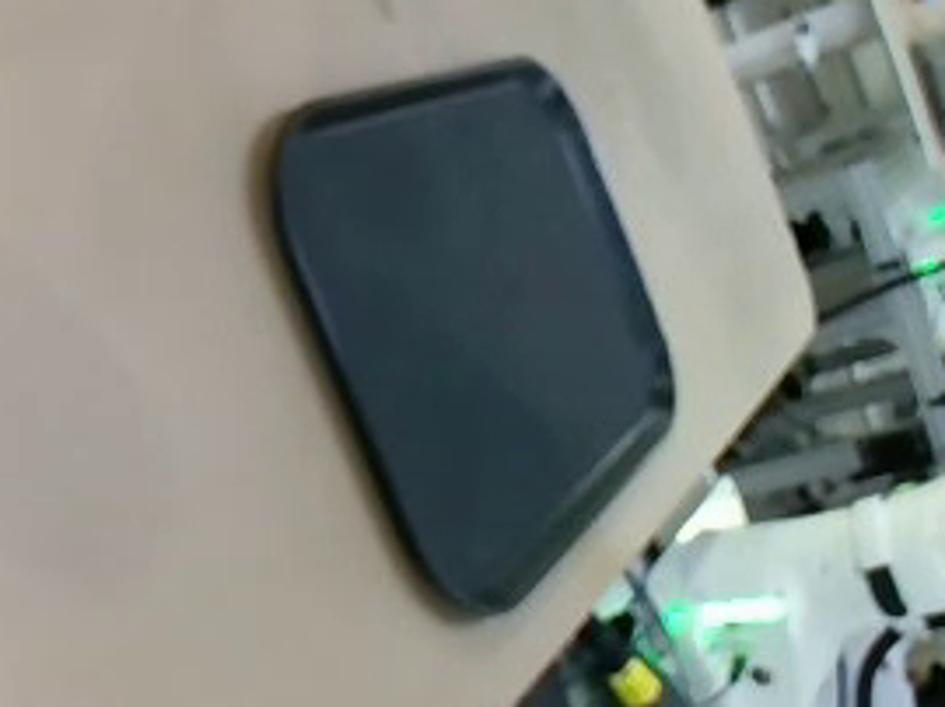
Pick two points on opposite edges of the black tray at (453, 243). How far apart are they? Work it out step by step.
Real size ≈ 26.2 cm
Opposite edges: (394, 90), (570, 539)
Size in the image = sqrt((570 - 394)^2 + (539 - 90)^2) = 482 px
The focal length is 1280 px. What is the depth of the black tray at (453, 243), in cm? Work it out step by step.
Depth = focal length * real size / size in the image = 1280 * 26.2 / 482 = 69.6 cm
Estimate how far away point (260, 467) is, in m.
0.512
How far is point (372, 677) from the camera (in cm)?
53.3
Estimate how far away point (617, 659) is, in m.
0.946
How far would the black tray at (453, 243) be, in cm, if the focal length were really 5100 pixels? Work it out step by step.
Depth = focal length * real size / size in the image = 5100 * 26.2 / 482 = 277.2 cm
